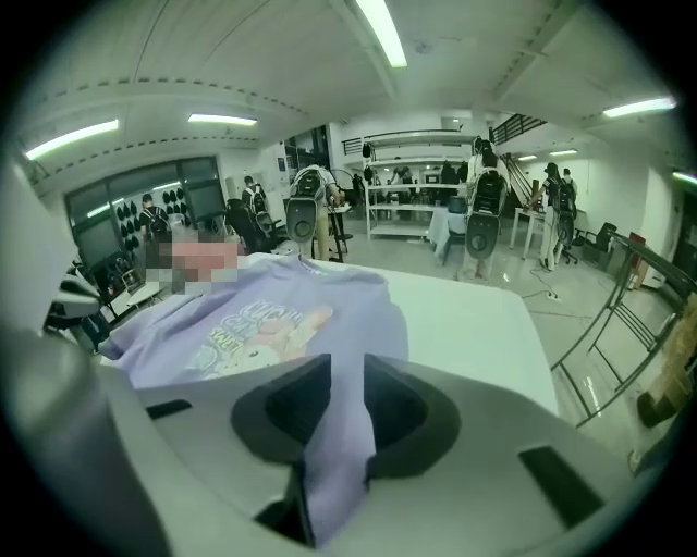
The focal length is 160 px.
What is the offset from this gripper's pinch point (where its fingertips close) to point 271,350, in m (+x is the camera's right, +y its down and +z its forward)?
(-0.085, 0.040, 0.076)

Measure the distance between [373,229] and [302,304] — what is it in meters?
3.343

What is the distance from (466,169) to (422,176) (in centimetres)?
76.1

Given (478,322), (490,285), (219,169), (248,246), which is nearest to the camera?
(478,322)

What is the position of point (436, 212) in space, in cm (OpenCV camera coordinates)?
(128.9, -90.5, 212.0)

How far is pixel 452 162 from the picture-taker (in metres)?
2.046

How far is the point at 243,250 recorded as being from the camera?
72.96 inches

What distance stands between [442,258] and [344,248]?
1509 mm

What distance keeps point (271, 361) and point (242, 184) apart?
4.481 metres

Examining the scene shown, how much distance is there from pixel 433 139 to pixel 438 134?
241 mm

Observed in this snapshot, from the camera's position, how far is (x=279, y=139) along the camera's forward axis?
3.501 metres

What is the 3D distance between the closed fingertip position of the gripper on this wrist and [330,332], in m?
0.096

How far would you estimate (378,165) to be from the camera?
8.470 ft

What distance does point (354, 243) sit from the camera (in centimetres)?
312.9

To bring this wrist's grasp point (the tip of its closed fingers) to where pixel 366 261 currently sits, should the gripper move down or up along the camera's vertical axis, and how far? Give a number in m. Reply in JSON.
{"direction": "up", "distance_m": 0.251}

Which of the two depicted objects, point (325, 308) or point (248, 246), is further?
point (248, 246)

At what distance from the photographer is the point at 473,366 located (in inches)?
5.68

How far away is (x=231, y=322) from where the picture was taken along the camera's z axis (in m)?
0.236

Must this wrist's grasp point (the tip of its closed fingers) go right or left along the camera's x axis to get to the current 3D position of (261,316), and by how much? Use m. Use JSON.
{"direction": "left", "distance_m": 0.131}

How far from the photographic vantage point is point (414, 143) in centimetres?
240.3

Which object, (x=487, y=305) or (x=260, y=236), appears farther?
(x=260, y=236)

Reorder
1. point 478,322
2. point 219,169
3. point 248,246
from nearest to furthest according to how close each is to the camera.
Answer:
1. point 478,322
2. point 248,246
3. point 219,169

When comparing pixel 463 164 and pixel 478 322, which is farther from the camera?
pixel 463 164

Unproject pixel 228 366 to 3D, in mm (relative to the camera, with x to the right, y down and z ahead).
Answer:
(-146, 112, 161)

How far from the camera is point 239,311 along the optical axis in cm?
26.2

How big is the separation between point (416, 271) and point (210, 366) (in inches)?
82.02

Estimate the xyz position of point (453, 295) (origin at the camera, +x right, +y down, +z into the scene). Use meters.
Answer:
(0.181, 0.034, 0.250)
